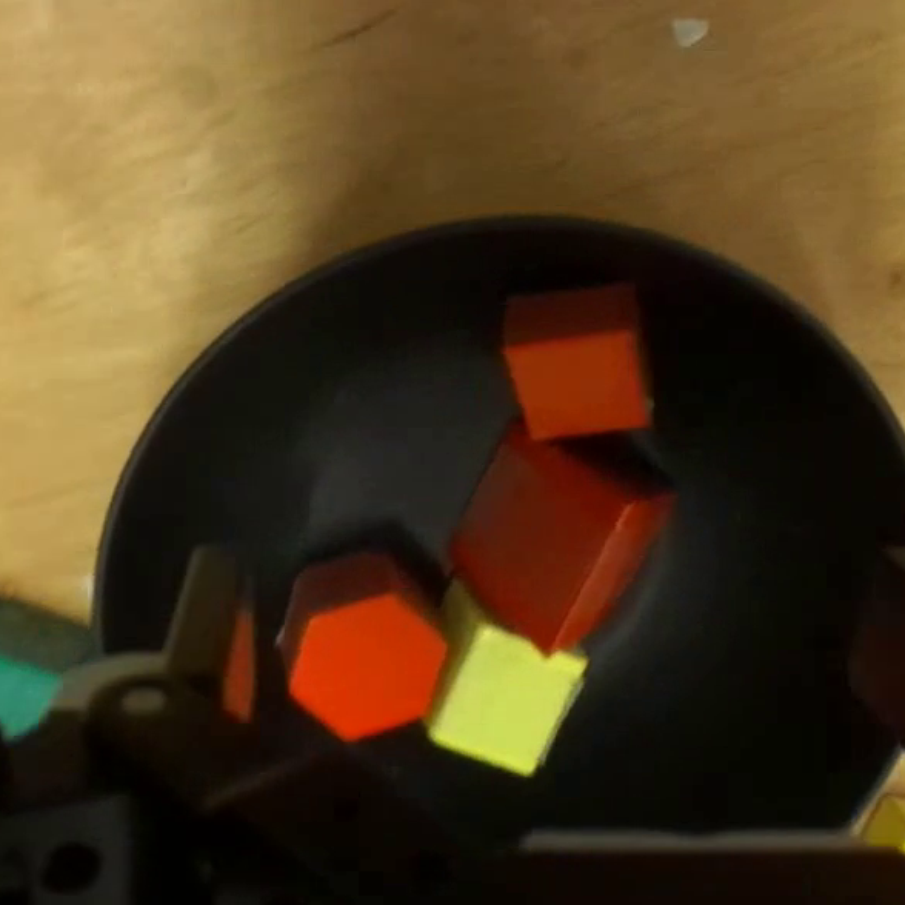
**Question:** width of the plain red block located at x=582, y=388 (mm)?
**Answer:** Best guess: 30mm.

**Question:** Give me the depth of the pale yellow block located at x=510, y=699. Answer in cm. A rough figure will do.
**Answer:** Roughly 27cm.

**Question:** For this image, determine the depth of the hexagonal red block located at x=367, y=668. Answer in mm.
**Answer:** I'd estimate 269mm.

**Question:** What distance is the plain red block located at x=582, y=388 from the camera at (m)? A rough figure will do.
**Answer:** Somewhere near 0.25m.

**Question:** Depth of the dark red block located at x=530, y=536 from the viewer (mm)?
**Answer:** 270mm from the camera.

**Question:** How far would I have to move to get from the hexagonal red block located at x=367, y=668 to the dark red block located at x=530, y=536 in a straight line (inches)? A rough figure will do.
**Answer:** Looks like 2in.

